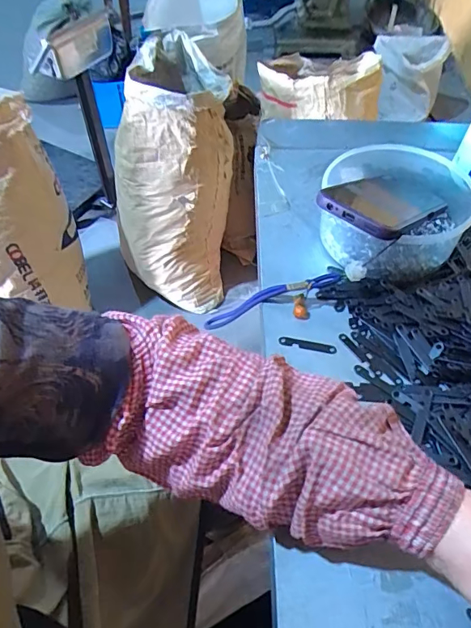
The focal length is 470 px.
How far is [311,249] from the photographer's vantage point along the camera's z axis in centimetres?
51.7

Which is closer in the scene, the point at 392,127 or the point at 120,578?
the point at 120,578

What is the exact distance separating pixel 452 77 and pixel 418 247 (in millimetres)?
2484

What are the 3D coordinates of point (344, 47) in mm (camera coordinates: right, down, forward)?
(596, -1459, 2547)

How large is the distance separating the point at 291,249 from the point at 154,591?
0.399m

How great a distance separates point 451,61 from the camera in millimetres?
2437

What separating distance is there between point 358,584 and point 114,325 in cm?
24.1

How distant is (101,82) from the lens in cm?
178.2

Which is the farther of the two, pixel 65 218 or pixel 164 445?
pixel 65 218

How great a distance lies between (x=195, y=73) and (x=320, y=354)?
1110 millimetres

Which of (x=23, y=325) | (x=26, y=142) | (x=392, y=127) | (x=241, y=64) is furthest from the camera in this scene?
(x=241, y=64)

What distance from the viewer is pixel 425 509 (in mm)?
262

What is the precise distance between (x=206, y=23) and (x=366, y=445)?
4.370ft

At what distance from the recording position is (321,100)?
3.792 ft

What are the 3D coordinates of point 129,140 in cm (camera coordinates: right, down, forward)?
(-25.2, -41.1, 110.2)

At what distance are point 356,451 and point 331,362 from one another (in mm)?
149

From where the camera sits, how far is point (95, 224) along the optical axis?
1.724 m

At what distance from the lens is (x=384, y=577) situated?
1.036 feet

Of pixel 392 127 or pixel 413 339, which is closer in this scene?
pixel 413 339

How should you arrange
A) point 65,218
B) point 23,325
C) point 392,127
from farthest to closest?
point 65,218
point 392,127
point 23,325

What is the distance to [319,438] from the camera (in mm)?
273

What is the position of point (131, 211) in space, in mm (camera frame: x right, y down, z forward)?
(-278, -274, 1245)

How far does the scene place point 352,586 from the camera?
0.311 metres
